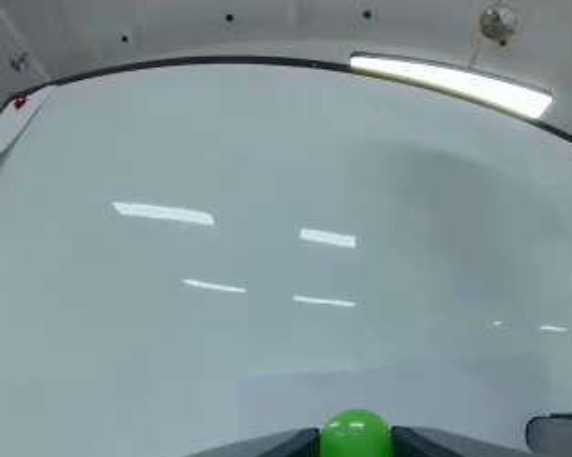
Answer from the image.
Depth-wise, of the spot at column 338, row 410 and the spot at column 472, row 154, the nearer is the spot at column 338, row 410.
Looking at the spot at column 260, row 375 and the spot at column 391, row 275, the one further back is the spot at column 391, row 275.
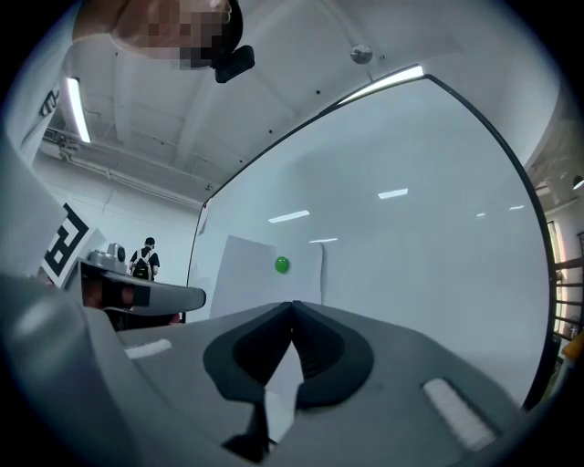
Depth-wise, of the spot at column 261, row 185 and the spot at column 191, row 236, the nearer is the spot at column 261, row 185.
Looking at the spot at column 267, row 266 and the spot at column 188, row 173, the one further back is the spot at column 188, row 173.
